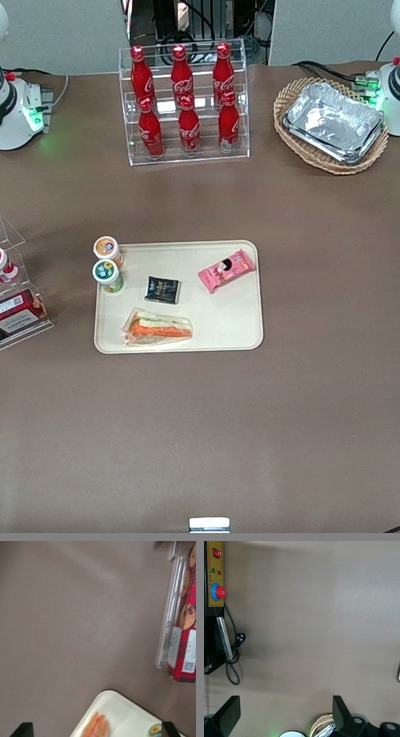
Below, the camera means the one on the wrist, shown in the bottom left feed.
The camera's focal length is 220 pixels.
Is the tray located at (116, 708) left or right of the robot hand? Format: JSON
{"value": "right"}

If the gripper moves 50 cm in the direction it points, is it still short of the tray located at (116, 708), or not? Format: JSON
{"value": false}

